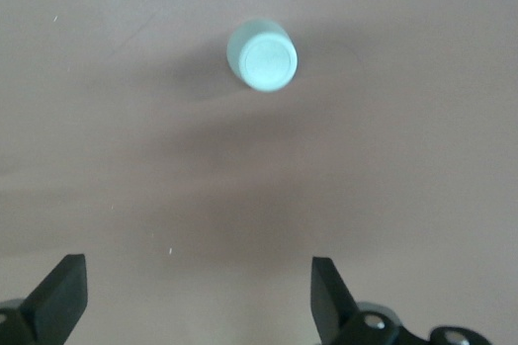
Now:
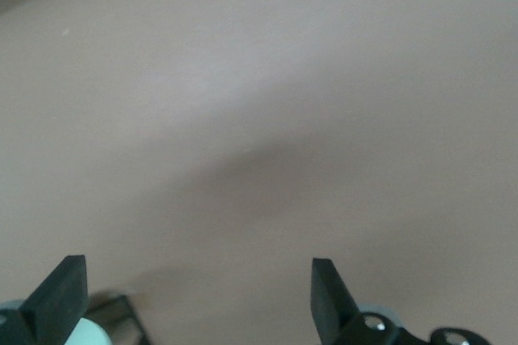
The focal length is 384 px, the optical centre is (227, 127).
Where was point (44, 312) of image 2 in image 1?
on the gripper
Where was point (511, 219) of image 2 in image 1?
[327, 154]
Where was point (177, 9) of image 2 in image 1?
out of view
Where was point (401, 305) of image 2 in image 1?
[202, 217]
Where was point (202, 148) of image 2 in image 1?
[2, 7]
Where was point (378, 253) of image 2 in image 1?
[186, 162]
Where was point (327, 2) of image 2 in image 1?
out of view
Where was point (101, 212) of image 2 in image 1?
out of view
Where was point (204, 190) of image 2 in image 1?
[2, 56]
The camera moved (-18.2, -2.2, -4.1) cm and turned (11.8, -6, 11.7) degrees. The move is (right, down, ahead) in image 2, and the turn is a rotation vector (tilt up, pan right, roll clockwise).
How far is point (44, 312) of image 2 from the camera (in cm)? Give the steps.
Same point in image 1: it moves with the camera, so can't triangulate
Depth ≈ 11.6 cm
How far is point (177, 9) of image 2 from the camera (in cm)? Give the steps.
Same point in image 1: out of view, so can't triangulate
Depth ≈ 48.1 cm
